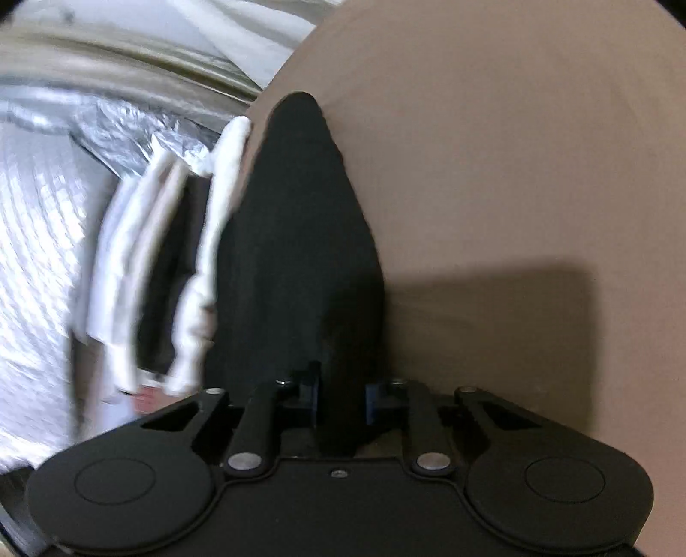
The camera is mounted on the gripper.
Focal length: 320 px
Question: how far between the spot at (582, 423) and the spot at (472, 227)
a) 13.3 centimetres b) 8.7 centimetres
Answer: b)

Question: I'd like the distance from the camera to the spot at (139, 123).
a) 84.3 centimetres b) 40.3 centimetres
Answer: a)

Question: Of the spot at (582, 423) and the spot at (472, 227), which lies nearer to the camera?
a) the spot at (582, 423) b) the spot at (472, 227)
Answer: a)

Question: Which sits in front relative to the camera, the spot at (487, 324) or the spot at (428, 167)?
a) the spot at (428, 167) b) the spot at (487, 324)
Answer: b)

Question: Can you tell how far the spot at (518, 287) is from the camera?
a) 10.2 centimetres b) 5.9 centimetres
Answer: a)

